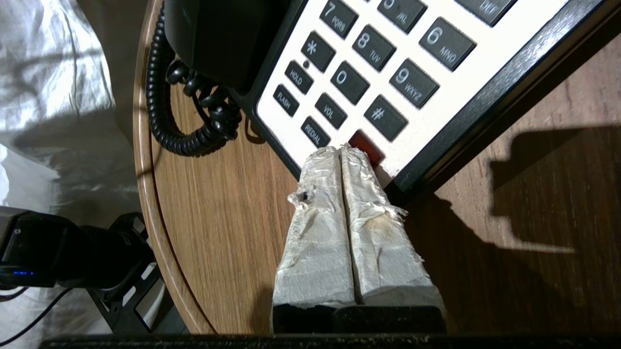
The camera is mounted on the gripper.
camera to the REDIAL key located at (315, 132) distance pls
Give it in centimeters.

13.5

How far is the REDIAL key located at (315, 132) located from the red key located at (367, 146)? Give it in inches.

1.0

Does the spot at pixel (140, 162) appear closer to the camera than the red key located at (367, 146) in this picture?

No.

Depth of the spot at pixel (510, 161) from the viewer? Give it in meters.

0.125

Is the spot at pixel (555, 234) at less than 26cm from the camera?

Yes.

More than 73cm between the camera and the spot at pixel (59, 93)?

No.

